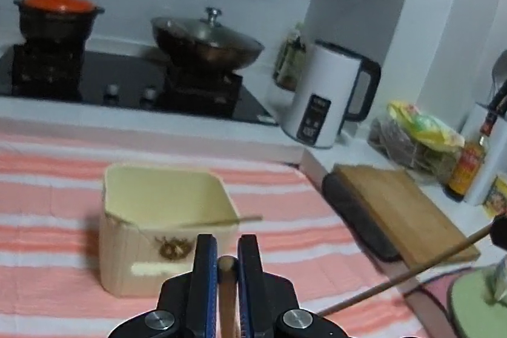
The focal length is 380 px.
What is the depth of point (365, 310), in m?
0.51
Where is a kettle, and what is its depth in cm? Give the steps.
Position in the image: (332, 73)
Endpoints: (315, 147), (349, 49)
Size in pixels = sqrt((349 - 315)**2 + (147 - 49)**2) = 104 px
True size ~ 24.3 cm
Depth = focal length * true size / size in pixels = 380 * 24.3 / 104 = 88.8 cm
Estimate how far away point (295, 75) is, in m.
1.28
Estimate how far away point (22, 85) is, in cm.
76.3
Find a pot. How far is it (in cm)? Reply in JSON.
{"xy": [60, 19], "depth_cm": 79.1}
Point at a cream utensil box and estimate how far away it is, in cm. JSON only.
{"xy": [154, 210], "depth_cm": 52.9}
